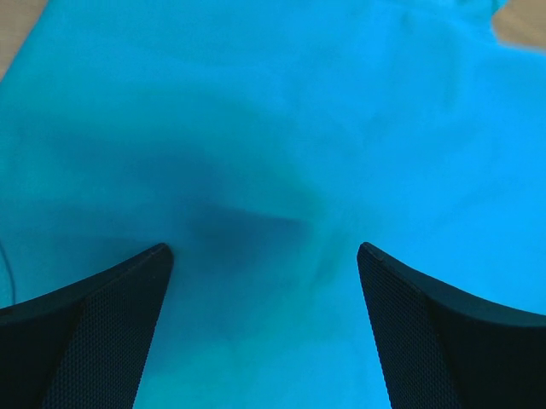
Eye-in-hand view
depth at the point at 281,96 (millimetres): 157
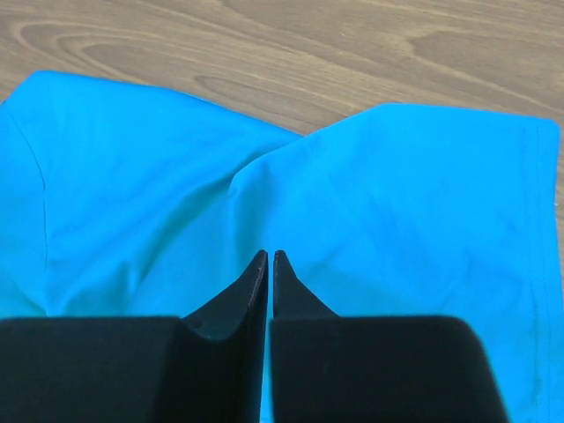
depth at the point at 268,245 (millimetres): 226
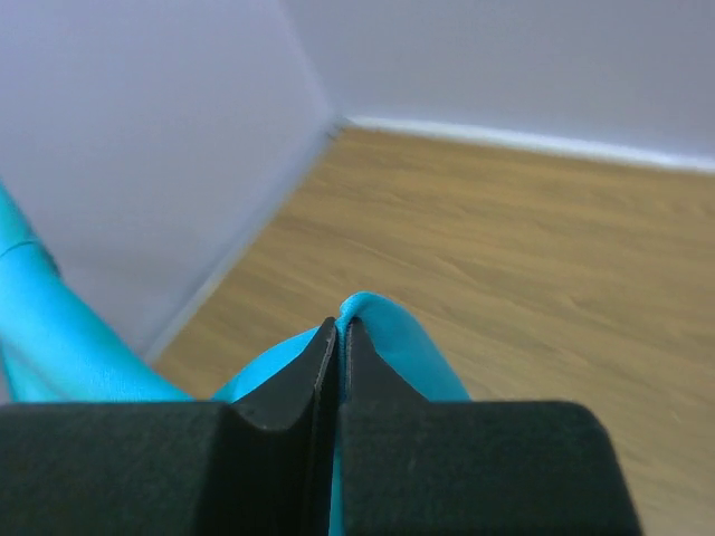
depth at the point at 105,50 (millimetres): 604
